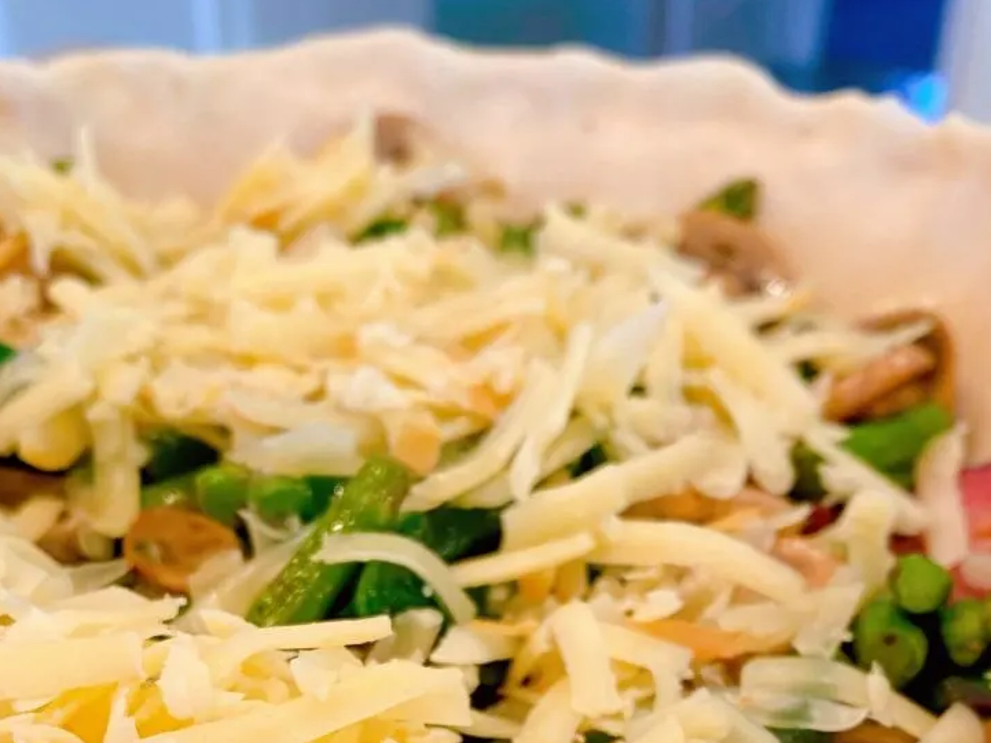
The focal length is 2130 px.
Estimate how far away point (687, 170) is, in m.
0.45
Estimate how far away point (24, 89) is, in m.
0.44
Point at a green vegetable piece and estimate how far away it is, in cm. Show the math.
Location: (341, 517)
Edge pixels: (270, 625), (399, 463)
Span in pixels = √((399 − 270)² + (625 − 463)²) = 207 px
Real span ≈ 3.1 cm
Depth = focal length × real span / span in pixels = 2130 × 3.1 / 207 = 31.9 cm
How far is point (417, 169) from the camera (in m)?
0.44
